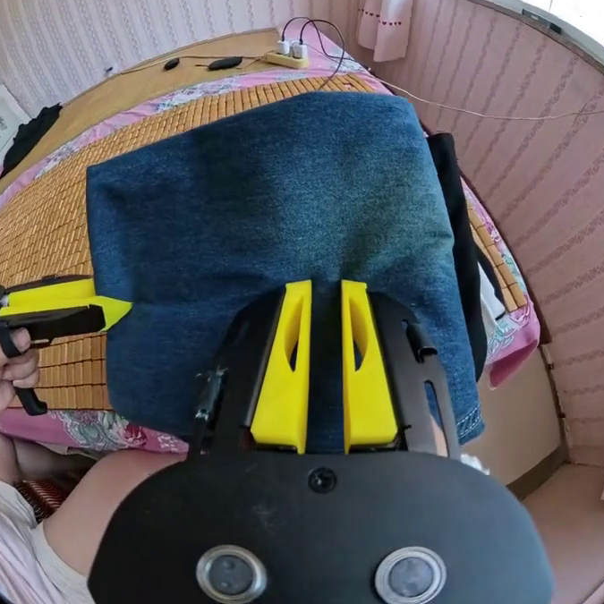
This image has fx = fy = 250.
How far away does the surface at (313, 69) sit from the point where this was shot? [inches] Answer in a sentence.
The depth of the surface at (313, 69) is 23.3 inches.
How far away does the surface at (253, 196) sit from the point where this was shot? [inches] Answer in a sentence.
The depth of the surface at (253, 196) is 4.9 inches.
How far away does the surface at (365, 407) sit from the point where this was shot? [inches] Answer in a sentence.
The depth of the surface at (365, 407) is 2.6 inches.
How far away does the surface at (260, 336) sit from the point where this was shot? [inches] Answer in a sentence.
The depth of the surface at (260, 336) is 3.5 inches.
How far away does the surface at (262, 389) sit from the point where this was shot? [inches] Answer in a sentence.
The depth of the surface at (262, 389) is 2.9 inches.
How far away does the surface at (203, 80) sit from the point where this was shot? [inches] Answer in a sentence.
The depth of the surface at (203, 80) is 25.0 inches.
